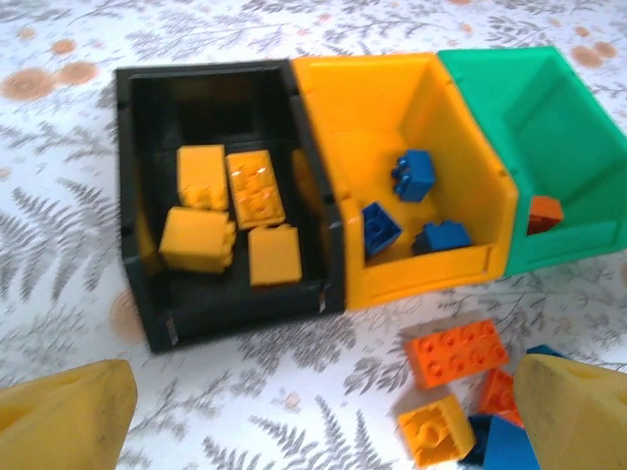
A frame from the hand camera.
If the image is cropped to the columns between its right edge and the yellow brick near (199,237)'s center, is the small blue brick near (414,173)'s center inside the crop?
yes
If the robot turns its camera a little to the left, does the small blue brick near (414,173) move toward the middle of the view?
no
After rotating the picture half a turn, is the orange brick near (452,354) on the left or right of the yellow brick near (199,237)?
left
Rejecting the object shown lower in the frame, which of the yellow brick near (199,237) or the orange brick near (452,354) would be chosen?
the yellow brick
